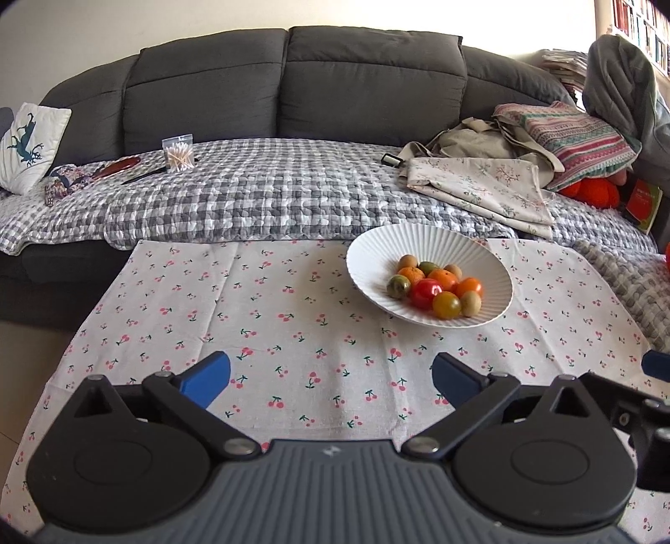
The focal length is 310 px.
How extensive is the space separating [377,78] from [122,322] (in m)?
0.91

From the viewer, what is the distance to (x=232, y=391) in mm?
267

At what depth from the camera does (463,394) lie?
0.11 metres

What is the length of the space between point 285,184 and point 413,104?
572mm

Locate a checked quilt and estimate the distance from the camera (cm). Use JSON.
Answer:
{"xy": [268, 197], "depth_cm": 48.5}

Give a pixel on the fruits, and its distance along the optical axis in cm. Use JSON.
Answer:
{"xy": [438, 289], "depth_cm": 32.7}

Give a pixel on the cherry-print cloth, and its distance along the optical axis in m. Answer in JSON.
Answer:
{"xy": [272, 318], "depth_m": 0.349}

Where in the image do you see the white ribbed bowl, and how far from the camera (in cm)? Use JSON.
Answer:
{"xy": [377, 260], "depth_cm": 40.5}

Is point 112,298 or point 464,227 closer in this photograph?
point 112,298

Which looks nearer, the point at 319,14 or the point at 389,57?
the point at 389,57

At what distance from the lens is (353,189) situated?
51.4cm

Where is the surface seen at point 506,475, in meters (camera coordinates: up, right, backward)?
(-0.036, 0.033, -0.043)

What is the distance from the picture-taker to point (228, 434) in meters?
0.06

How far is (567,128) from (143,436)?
0.92 metres

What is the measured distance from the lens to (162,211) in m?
0.46

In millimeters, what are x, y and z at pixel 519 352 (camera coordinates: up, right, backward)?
(-82, 215, -303)

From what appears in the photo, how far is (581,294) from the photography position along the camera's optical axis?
36.9 centimetres

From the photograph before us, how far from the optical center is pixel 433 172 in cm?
59.1

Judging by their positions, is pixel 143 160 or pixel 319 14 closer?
pixel 143 160

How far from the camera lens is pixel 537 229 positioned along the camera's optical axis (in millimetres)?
480

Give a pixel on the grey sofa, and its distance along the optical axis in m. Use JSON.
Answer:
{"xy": [293, 88], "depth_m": 0.830}

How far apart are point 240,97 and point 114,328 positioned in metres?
0.81
